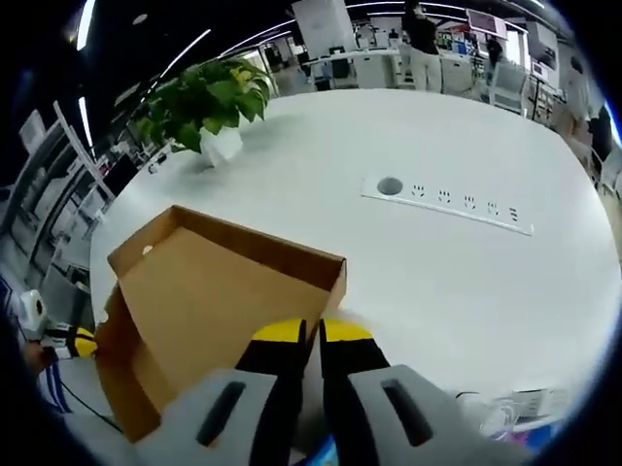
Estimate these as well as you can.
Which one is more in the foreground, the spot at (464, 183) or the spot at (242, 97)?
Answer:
That would be the spot at (464, 183).
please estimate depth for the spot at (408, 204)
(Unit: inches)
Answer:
I'd estimate 10.4 inches.
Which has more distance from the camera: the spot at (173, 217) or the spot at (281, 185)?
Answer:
the spot at (281, 185)
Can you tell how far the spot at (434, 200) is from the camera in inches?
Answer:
10.0 inches, roughly.
